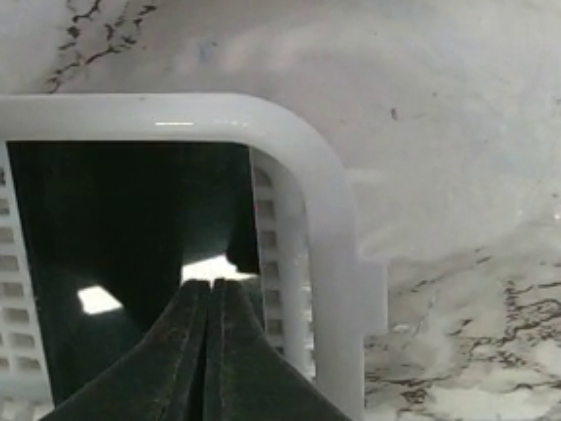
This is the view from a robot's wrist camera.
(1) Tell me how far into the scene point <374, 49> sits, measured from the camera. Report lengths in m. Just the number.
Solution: 0.156
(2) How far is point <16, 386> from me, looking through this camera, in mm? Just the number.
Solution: 204
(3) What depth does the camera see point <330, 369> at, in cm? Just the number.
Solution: 13.5
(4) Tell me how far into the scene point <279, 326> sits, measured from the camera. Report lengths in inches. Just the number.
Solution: 6.9
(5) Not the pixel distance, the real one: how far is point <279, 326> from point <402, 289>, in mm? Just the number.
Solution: 29
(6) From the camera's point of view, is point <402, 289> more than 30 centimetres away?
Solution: nope
